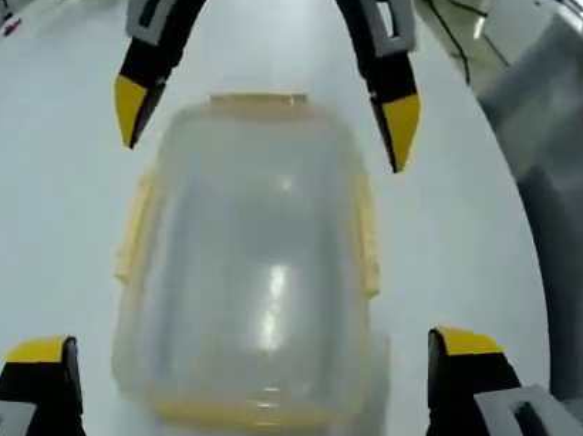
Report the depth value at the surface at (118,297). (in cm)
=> The camera is 18.1 centimetres from the surface at (118,297).
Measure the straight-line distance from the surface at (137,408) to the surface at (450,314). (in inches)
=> Estimated: 8.8 inches.
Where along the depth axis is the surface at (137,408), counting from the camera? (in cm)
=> I'd estimate 14.7 centimetres.
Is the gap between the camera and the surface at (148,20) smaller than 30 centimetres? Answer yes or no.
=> Yes
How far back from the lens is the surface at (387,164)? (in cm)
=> 25.1 centimetres.
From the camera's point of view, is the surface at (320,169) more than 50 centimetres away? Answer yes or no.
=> No
